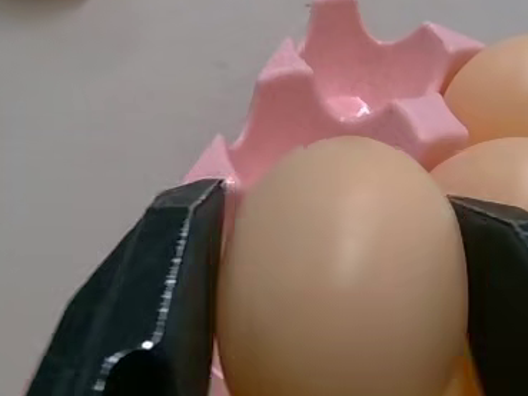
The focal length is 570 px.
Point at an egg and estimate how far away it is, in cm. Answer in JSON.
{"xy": [342, 295], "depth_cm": 7.3}
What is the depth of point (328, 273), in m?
0.074
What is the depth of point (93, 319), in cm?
6.2
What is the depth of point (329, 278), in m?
0.074
